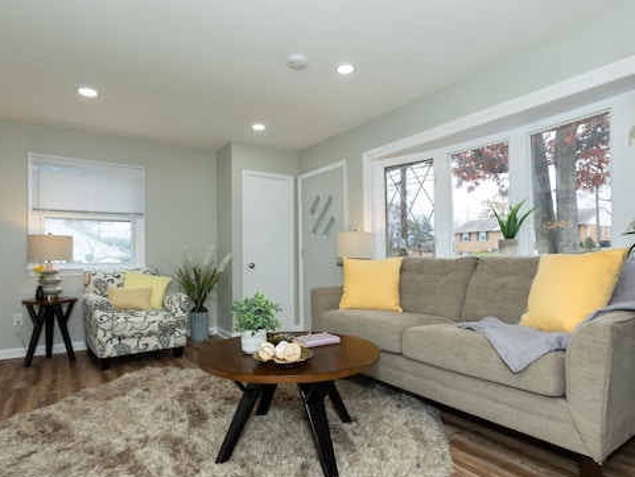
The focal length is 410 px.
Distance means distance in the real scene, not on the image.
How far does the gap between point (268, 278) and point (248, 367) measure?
3111 millimetres

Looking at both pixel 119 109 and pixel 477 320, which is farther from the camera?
pixel 119 109

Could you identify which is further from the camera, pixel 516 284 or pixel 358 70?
pixel 358 70

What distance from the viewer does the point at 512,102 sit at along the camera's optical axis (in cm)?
280

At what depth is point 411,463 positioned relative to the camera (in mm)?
1823

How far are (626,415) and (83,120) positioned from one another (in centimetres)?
470

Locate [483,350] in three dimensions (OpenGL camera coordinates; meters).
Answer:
(0.82, -0.55, -1.99)

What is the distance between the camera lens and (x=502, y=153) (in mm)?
3125

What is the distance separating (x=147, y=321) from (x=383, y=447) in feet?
8.28

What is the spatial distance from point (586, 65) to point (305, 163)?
125 inches

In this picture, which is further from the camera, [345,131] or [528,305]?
[345,131]

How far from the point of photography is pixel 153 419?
2.35 metres

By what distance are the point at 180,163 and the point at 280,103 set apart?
190 cm

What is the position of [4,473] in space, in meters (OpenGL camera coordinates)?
(-1.38, -1.04, -1.78)

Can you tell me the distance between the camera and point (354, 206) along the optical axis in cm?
424

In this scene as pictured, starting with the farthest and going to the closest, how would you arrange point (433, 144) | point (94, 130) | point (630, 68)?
point (94, 130)
point (433, 144)
point (630, 68)

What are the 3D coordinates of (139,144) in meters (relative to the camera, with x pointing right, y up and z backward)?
(-2.04, 1.07, -4.71)

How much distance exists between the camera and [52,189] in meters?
4.21

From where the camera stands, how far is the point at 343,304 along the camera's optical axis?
3.32 metres

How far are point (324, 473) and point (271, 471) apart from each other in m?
0.24

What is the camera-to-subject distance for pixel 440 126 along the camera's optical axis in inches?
131

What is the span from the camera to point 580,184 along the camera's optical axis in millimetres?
2636

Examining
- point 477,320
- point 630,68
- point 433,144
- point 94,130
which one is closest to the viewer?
point 630,68
